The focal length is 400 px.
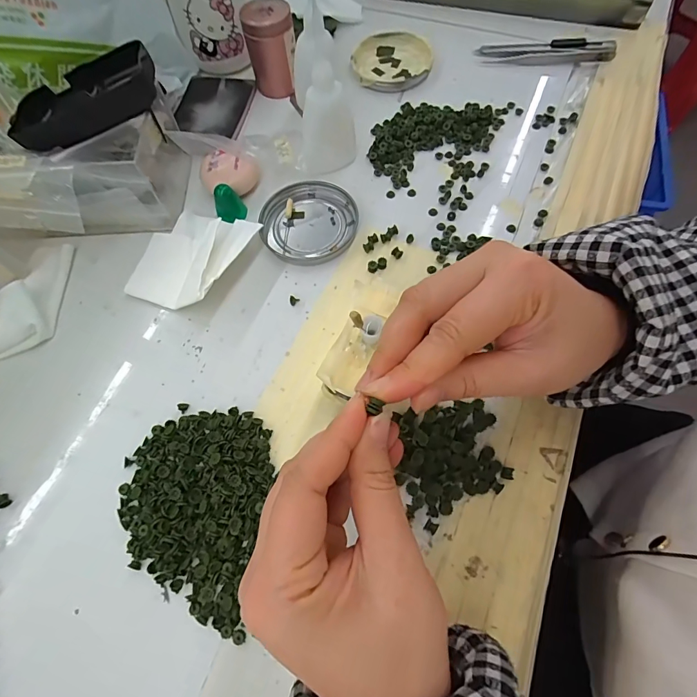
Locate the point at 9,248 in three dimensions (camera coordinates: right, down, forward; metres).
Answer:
(-0.264, -0.078, 0.309)

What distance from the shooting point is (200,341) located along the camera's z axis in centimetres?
29.2

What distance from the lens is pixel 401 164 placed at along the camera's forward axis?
13.67 inches

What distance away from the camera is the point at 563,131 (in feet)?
1.171

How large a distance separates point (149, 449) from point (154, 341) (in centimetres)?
8.1

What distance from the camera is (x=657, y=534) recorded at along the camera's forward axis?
8.45 inches

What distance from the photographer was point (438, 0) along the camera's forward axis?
43.9 centimetres

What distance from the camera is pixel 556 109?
363 millimetres

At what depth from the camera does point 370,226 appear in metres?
0.321

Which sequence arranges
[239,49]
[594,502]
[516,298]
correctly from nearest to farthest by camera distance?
1. [516,298]
2. [594,502]
3. [239,49]

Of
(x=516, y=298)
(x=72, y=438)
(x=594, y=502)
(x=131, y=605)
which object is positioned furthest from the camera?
(x=594, y=502)

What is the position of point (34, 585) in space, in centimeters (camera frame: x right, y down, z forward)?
(-18.6, 14.0, 23.5)

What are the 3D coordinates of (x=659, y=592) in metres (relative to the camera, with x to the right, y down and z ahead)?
(0.152, 0.119, 0.194)

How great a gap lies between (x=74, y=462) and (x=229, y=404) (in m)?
0.106

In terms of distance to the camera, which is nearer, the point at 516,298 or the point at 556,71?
the point at 516,298

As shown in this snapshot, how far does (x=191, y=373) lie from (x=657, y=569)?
0.973 ft

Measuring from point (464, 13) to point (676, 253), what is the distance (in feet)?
1.253

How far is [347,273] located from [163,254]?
0.486 feet

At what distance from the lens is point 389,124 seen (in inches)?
14.48

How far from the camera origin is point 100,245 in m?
0.334

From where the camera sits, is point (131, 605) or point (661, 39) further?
point (661, 39)

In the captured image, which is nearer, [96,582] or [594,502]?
[96,582]

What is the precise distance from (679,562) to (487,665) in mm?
118
